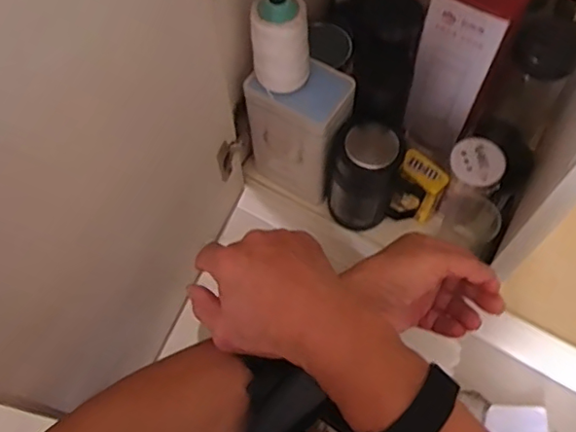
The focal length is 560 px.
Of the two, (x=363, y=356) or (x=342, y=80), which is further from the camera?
(x=342, y=80)

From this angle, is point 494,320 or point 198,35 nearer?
point 198,35

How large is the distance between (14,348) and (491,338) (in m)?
0.59

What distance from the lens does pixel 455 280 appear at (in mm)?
467

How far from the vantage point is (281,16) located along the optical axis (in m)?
0.50

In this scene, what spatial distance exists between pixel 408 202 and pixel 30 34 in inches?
19.56

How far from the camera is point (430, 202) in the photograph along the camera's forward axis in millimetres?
646

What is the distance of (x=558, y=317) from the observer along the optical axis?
0.71m

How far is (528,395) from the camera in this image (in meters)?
0.73

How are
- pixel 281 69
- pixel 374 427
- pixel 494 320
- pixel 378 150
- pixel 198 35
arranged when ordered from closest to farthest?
1. pixel 374 427
2. pixel 198 35
3. pixel 281 69
4. pixel 378 150
5. pixel 494 320

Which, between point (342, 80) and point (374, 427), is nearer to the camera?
point (374, 427)

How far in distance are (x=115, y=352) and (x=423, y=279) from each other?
0.26 meters

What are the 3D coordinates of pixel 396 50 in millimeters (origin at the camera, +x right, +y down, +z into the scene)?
(122, -186, 627)

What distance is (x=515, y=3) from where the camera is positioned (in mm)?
514

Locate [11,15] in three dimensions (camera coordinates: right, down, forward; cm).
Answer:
(-13.5, -9.8, 27.2)

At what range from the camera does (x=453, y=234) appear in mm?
682

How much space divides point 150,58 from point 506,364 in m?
0.59

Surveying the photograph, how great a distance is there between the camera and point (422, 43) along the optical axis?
23.57 inches

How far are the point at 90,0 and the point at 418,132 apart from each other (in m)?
0.43

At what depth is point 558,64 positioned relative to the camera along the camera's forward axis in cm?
58.7

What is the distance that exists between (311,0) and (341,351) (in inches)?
17.31

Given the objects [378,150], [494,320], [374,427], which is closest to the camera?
[374,427]

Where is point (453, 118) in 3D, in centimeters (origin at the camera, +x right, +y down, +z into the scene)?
(19.2, -11.3, 64.5)
